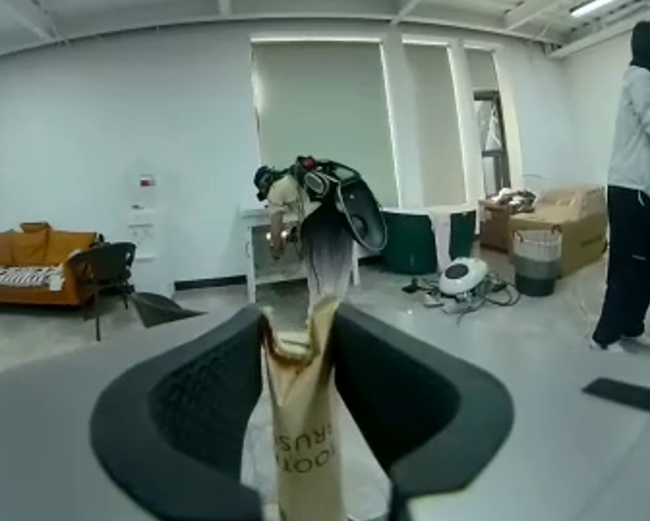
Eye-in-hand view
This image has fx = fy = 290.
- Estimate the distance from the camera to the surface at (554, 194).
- 2.45 meters
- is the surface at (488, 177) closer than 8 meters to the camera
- yes
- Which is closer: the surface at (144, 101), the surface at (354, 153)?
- the surface at (144, 101)
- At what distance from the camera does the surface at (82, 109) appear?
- 2.00 meters
